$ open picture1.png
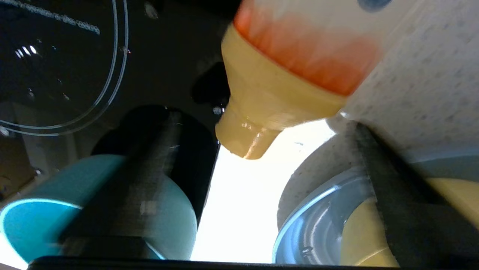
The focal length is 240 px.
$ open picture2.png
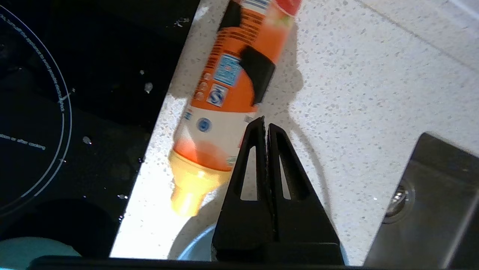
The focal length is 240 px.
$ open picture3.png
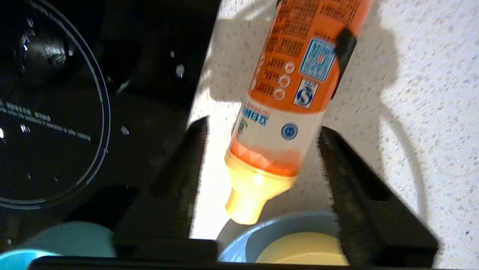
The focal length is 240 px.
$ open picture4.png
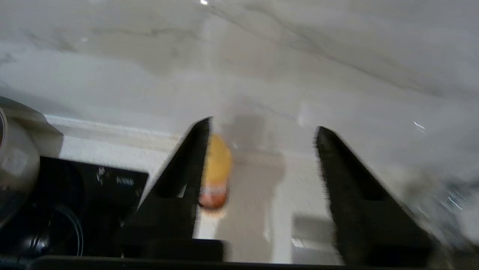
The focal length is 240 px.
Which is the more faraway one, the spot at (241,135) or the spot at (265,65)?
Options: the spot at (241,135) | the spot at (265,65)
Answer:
the spot at (241,135)
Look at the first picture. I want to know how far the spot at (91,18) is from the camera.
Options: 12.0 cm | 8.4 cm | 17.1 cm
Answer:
12.0 cm
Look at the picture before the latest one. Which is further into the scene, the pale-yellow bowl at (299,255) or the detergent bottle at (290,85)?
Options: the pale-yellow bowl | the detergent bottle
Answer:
the pale-yellow bowl
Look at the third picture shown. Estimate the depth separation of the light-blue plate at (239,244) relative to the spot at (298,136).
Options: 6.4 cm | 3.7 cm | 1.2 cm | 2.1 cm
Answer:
6.4 cm
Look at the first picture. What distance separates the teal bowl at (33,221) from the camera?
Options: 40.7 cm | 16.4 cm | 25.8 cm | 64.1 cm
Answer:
16.4 cm
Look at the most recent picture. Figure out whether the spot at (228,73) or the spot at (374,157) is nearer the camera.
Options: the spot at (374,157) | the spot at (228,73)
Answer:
the spot at (228,73)
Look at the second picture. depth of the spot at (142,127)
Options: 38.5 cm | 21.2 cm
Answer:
21.2 cm
